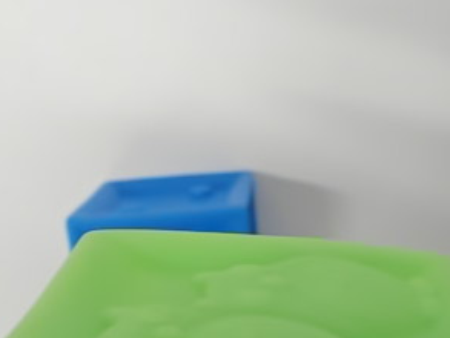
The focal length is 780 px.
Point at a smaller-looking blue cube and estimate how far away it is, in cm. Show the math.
Position in the image: (201, 203)
Edge pixels: (73, 214), (253, 201)
Size in the image = sqrt((253 - 73)^2 + (214 - 201)^2) = 180 px
Physical size ≈ 5.5 cm
Distance = focal length * physical size / size in the image = 780 * 5.5 / 180 = 23.8 cm
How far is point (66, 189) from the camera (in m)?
0.281
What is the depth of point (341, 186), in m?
0.279
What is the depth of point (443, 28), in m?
0.262
